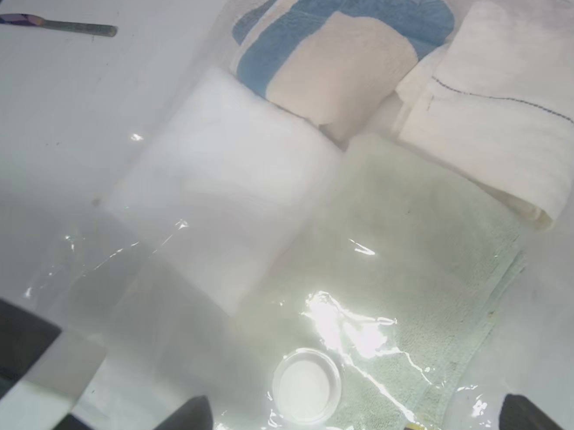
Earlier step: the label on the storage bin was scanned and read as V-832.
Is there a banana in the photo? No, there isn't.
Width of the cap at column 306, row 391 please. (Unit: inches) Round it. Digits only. 2
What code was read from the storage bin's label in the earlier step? The code read from the label was V-832.
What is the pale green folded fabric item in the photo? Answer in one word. Towel
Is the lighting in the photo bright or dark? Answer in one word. Bright
